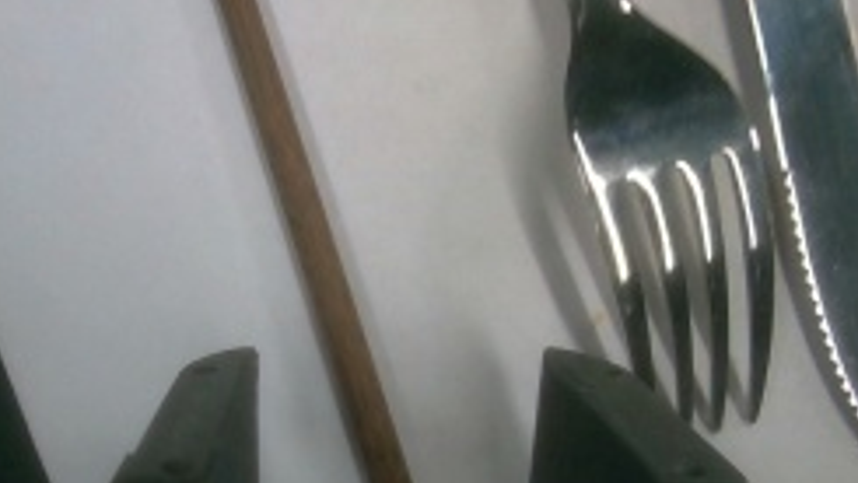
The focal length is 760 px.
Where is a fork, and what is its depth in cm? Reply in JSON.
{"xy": [660, 131], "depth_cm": 10.5}
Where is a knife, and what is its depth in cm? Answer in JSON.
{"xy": [821, 148], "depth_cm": 11.5}
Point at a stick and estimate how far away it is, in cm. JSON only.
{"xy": [362, 397], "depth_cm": 12.3}
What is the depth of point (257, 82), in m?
0.12
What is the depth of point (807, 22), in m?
0.12
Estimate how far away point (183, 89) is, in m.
0.12
